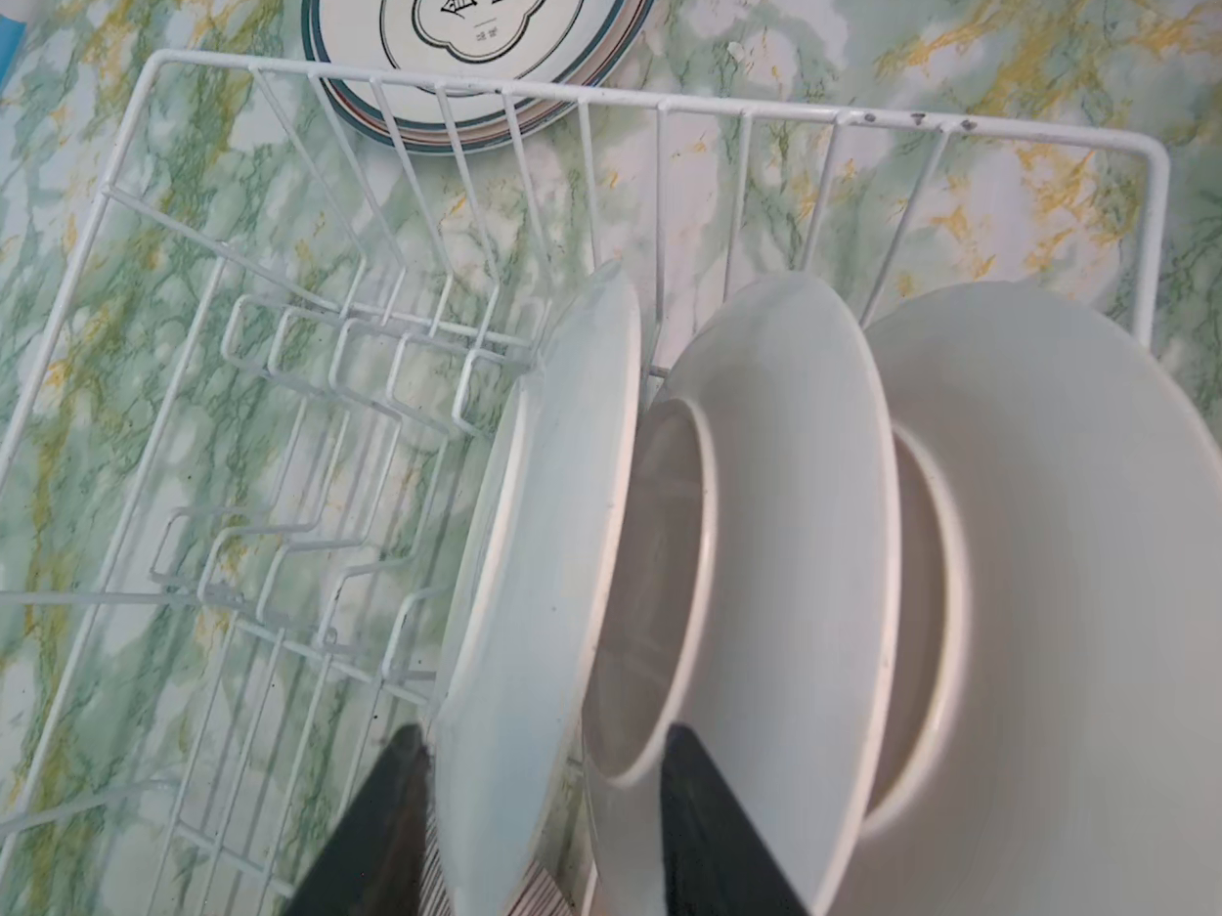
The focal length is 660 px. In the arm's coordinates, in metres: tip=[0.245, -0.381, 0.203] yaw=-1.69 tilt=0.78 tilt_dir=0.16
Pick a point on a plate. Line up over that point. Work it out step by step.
Plate: at (780, 679)
Spot straight below the gripper: (568, 726)
Error right in the image ≈ 0.037 m
Error up in the image ≈ 0.007 m
Image right, in the arm's axes = (cos(yaw), sin(yaw)) = (cos(-1.69), sin(-1.69)) = (-0.119, -0.993)
Image up, in the arm's axes = (-sin(yaw), cos(yaw)) = (0.993, -0.119)
Move = error right * image right + error up * image up = 0.037 * (-0.119, -0.993) + 0.007 * (0.993, -0.119) = (0.003, -0.038) m
New position = tip + move = (0.245, -0.381) + (0.003, -0.038) = (0.248, -0.419) m
Length of the move = sqrt(0.003^2 + (-0.038)^2) = 0.038 m
Lined up to begin with (within 0.02 m)? 0.038 >= 0.02, so no
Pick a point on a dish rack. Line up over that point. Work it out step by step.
Dish rack: at (375, 309)
Spot straight below the gripper: (568, 726)
Error right in the image ≈ -0.132 m
Error up in the image ≈ 0.149 m
Image right, in the arm's axes = (cos(yaw), sin(yaw)) = (cos(-1.69), sin(-1.69)) = (-0.119, -0.993)
Image up, in the arm's axes = (-sin(yaw), cos(yaw)) = (0.993, -0.119)
Move = error right * image right + error up * image up = -0.132 * (-0.119, -0.993) + 0.149 * (0.993, -0.119) = (0.164, 0.113) m
New position = tip + move = (0.245, -0.381) + (0.164, 0.113) = (0.409, -0.268) m
Length of the move = sqrt(0.164^2 + 0.113^2) = 0.199 m
Lined up to begin with (within 0.02 m)? 0.199 >= 0.02, so no
